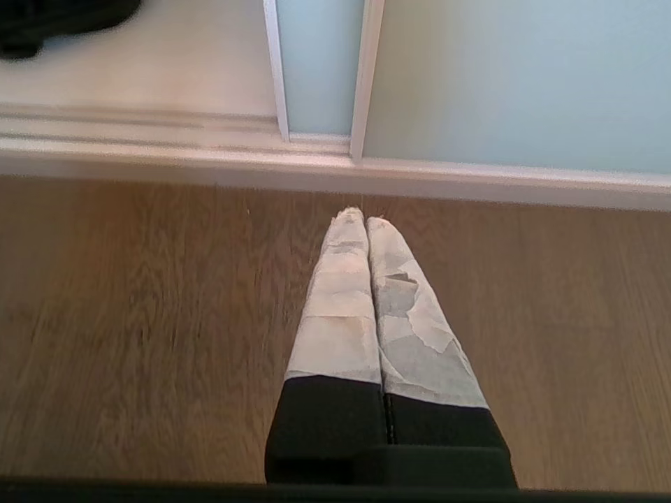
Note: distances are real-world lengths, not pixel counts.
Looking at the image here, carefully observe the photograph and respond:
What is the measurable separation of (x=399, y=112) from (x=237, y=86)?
1.050 feet

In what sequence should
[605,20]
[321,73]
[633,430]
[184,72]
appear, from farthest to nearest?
1. [184,72]
2. [633,430]
3. [321,73]
4. [605,20]

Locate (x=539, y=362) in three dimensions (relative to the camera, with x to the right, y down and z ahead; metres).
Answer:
(0.311, 0.169, 0.695)

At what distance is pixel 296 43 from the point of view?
567 millimetres

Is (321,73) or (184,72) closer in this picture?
(321,73)

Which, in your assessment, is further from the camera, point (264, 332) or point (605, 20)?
point (264, 332)

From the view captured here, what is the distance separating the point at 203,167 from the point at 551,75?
1.721 ft

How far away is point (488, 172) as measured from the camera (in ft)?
2.403

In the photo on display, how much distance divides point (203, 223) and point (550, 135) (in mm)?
553

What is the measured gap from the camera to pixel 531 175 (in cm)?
73.5

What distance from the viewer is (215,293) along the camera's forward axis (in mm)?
711

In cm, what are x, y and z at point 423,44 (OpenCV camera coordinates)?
(10.0, -23.7, 51.9)

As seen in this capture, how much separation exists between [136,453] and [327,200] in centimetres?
48.4

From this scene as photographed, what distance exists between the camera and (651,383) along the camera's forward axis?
69.4 centimetres

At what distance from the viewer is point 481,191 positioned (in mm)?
771

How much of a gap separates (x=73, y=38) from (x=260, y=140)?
1.354ft

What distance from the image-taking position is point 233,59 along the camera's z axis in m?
0.804

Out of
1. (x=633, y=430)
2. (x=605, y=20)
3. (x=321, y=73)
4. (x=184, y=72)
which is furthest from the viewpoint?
(x=184, y=72)

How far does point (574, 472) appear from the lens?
2.099ft

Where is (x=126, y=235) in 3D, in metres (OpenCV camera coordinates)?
(-0.350, -0.027, 0.742)

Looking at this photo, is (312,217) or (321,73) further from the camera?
(312,217)

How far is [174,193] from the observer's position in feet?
2.546

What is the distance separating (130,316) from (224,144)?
0.312 meters
